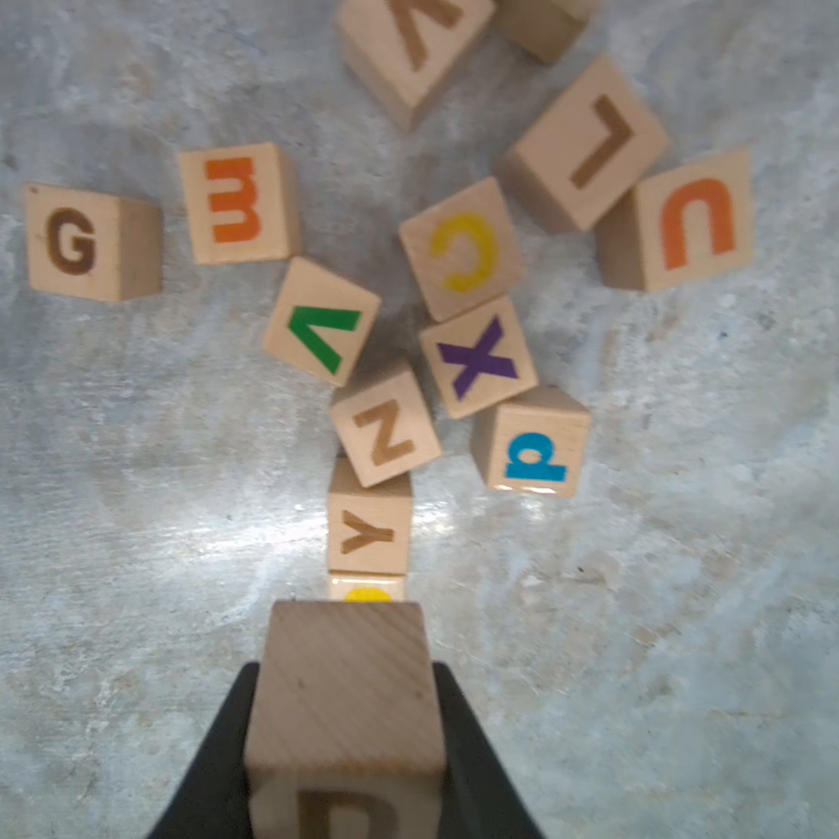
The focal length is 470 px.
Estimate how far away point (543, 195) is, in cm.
13.7
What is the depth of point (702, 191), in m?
0.129
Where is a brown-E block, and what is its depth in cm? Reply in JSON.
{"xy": [347, 756], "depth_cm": 7.0}
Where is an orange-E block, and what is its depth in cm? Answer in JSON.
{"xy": [240, 184], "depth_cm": 13.6}
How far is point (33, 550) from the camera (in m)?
0.215
